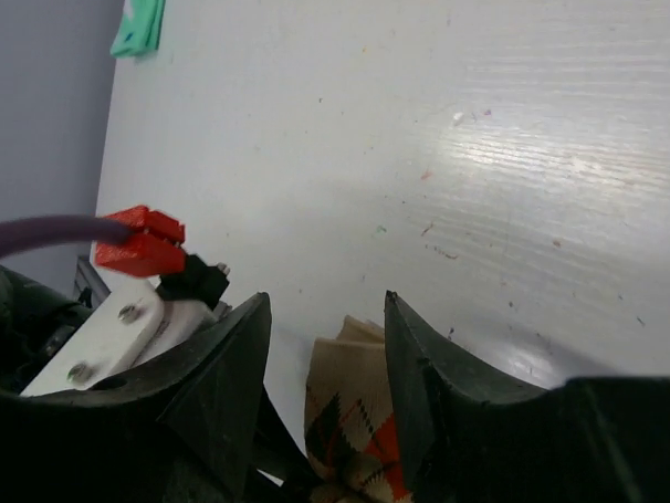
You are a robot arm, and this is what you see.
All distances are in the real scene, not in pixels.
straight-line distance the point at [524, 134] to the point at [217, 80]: 301 mm
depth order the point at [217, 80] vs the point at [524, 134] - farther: the point at [217, 80]
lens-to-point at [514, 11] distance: 185 mm
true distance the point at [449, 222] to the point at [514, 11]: 96 mm
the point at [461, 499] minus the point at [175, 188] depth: -389 mm
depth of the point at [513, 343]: 181 mm
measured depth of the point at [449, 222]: 207 mm
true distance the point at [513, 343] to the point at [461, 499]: 130 mm
